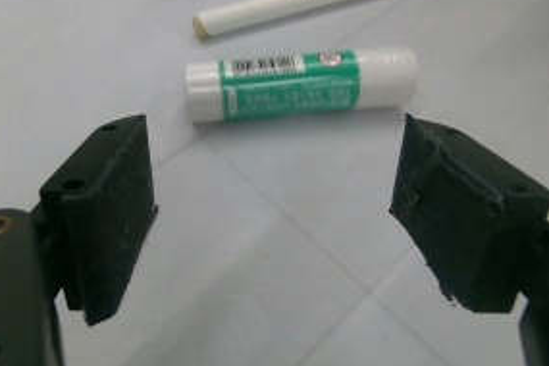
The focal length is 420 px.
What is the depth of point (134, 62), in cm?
20.5
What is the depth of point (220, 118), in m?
0.18
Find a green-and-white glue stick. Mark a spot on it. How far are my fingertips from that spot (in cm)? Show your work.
Where the fingertips would meet: at (264, 168), depth ≈ 10.8 cm
Green-and-white glue stick: at (301, 83), depth ≈ 16.9 cm
Forward = object depth − fingertip depth = 16.9 − 10.8 = 6.1 cm
Right of the fingertips ≈ 1.7 cm
Down from the fingertips ≈ -3.7 cm
Total distance = √(forward² + right² + down²) = √(6.1² + 1.7² + (-3.7)²) = 7.3 cm
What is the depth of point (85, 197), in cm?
7.6
